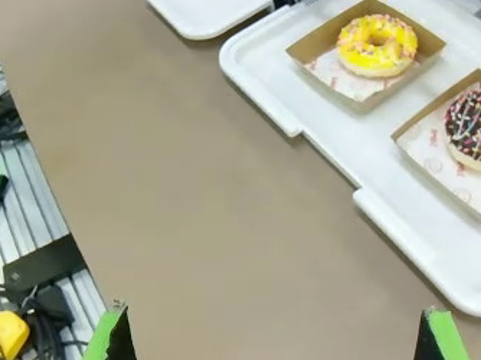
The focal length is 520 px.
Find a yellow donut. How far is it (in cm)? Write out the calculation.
Position in the image: (379, 45)
Edges: (337, 46), (416, 46)
Apparent size = 416 - 337 = 79 px
Real size ≈ 9.3 cm
Distance from the camera = focal length * real size / apparent size = 520 * 9.3 / 79 = 61.2 cm
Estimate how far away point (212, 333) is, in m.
0.47
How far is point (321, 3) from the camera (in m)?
0.67
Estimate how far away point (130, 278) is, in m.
0.52
